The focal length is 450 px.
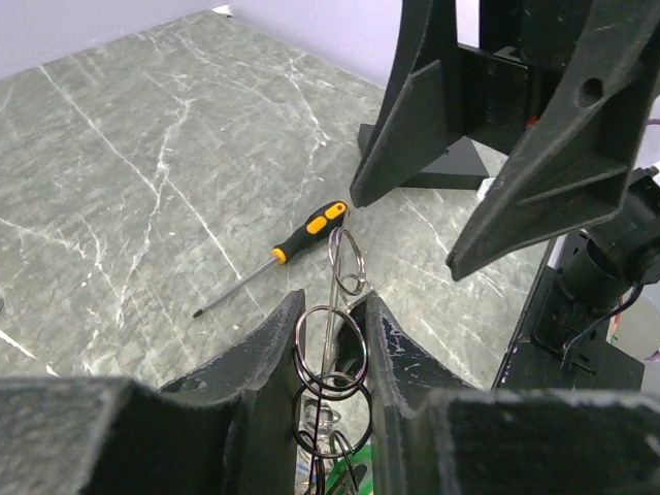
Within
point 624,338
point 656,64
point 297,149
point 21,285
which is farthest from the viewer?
point 297,149

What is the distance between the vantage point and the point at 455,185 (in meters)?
0.57

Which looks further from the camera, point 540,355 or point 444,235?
point 444,235

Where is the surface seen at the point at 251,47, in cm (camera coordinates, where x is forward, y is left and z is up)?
(75.3, 13.1, 33.4)

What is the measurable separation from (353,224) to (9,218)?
347mm

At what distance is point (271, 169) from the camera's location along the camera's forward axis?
1.822 ft

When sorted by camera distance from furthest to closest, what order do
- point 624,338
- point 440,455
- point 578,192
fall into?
point 624,338
point 578,192
point 440,455

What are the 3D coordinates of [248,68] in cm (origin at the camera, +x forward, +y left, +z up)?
(70.8, 12.8, 28.1)

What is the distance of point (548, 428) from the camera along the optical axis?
3.1cm

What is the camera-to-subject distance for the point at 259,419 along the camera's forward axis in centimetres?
5.4

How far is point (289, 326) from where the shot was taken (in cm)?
11.0

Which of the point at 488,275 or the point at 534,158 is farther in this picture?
the point at 488,275

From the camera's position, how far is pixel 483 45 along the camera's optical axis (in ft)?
0.68

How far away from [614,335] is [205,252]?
438mm

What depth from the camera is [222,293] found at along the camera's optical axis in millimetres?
425

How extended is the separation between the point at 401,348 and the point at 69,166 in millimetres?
531

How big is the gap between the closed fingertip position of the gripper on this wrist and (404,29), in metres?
0.13

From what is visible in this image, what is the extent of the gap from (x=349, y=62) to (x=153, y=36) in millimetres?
325

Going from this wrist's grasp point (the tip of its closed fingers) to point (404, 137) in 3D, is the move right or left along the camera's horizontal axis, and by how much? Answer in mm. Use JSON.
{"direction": "right", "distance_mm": 33}

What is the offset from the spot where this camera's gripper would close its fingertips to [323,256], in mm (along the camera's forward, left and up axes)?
(326, 10, 9)

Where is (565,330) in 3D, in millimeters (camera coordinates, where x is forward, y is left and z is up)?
(438, -241, -85)

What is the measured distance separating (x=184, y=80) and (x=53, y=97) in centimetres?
16.7

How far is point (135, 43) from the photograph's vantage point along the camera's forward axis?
0.71m

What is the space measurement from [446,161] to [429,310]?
0.745 feet

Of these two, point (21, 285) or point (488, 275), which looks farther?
point (488, 275)

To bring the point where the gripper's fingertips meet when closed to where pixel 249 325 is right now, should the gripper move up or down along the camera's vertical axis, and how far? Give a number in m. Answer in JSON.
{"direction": "down", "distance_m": 0.052}

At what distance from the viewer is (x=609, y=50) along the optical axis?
0.14 m
